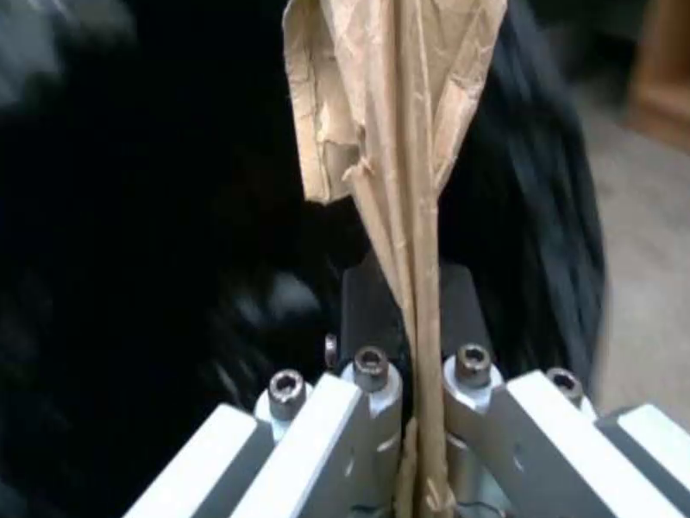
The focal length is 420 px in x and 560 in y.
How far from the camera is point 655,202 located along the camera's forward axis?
0.693 meters

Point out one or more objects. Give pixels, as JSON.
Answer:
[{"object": "paper bag", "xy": [398, 97]}]

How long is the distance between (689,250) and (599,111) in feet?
1.343

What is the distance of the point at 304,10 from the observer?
0.119 meters

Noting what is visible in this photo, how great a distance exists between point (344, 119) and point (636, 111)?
0.989 m

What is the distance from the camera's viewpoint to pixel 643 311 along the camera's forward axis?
0.545 metres

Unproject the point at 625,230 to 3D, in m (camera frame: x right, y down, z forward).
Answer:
(0.450, -0.035, 0.655)

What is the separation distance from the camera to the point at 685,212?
2.193 ft

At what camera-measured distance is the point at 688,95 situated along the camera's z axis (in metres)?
0.802

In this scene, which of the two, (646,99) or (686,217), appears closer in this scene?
(686,217)

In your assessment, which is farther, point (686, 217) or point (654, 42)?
point (654, 42)

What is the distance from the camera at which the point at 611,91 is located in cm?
99.3

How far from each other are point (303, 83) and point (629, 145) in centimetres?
92.0

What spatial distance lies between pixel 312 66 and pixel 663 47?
1.066 m

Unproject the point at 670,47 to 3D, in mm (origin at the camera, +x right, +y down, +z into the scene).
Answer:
(706, -345, 884)

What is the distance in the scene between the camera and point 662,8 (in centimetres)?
85.1

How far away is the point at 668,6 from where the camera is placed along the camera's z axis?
86.0 cm
